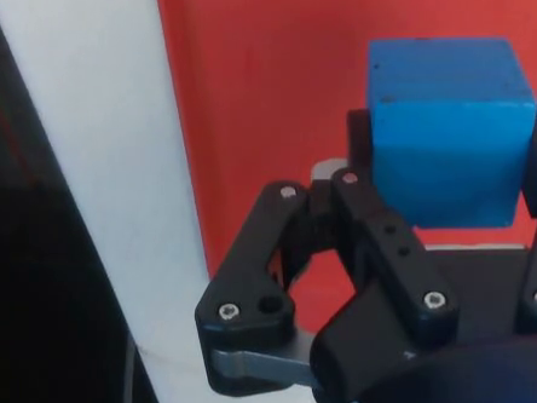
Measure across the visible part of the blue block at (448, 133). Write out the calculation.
Physical span ≈ 4.2 cm
Endpoints: (371, 133), (532, 133)
Apparent span = 532 - 371 = 161 px
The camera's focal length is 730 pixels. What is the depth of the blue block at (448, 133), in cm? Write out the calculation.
Distance from the camera = focal length * physical span / apparent span = 730 * 4.2 / 161 = 19.0 cm
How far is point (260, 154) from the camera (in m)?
0.430
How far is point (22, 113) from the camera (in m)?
1.421
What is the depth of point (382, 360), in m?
0.133
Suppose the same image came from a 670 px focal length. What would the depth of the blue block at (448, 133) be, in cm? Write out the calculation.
Distance from the camera = focal length * physical span / apparent span = 670 * 4.2 / 161 = 17.5 cm
